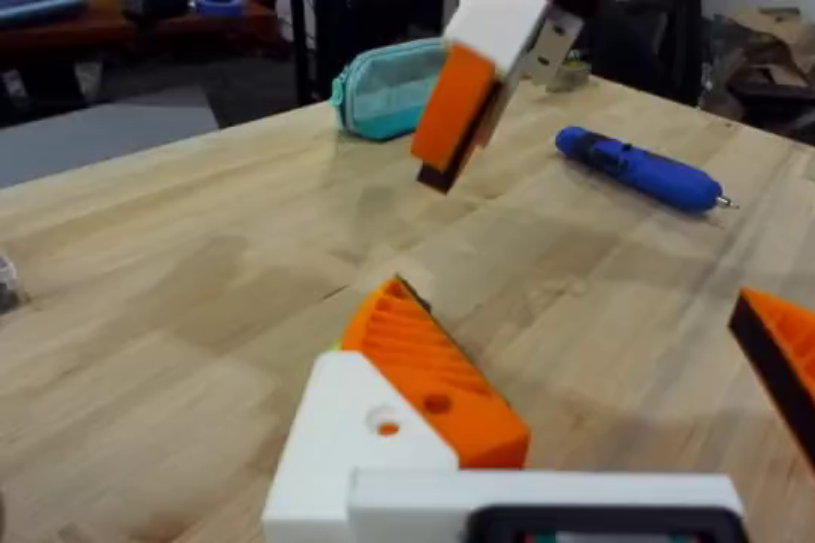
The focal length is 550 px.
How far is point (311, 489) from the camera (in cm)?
9.2
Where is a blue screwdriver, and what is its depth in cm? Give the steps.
Location: (642, 163)
Endpoints: (561, 129), (721, 206)
Size in the image = √((721 − 561)² + (206 − 129)²) = 178 px
Physical size ≈ 21.1 cm
Depth = focal length × physical size / size in the image = 550 × 21.1 / 178 = 65.2 cm
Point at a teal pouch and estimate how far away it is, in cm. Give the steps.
Location: (390, 86)
Endpoints: (381, 47), (401, 136)
Size in the image = √((401 − 381)² + (136 − 47)²) = 91 px
Physical size ≈ 10.5 cm
Depth = focal length × physical size / size in the image = 550 × 10.5 / 91 = 63.5 cm
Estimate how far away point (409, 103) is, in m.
0.69
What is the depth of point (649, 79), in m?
1.72
